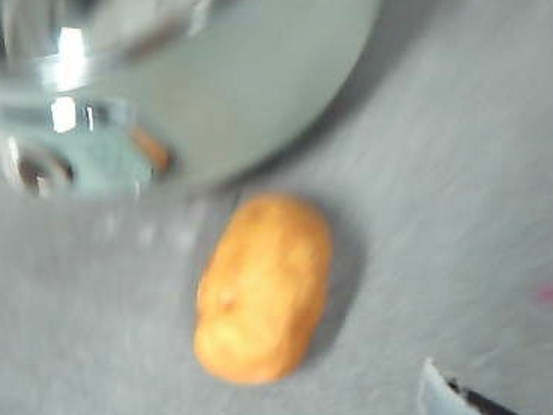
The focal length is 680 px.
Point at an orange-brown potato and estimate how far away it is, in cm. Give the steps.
Pixel: (260, 296)
Endpoints: (226, 379), (302, 201)
Size in the image = sqrt((302 - 226)^2 + (379 - 201)^2) = 194 px
True size: about 9.2 cm
Depth = focal length * true size / size in the image = 680 * 9.2 / 194 = 32.2 cm
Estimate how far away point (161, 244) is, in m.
0.38
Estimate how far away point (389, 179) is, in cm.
34.9
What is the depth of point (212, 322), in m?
0.30
